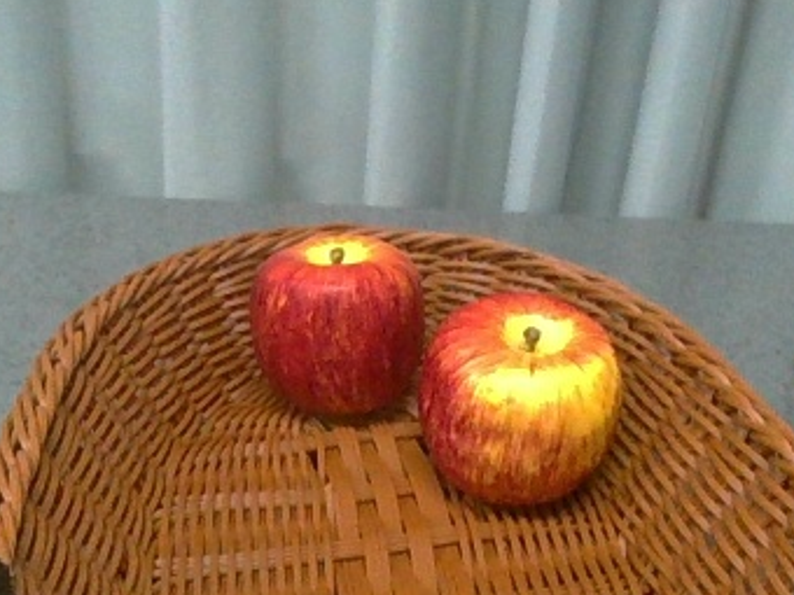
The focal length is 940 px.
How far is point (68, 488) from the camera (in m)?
0.283
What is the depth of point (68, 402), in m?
0.307
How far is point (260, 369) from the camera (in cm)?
37.3
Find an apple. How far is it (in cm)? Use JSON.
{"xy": [521, 381], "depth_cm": 30.5}
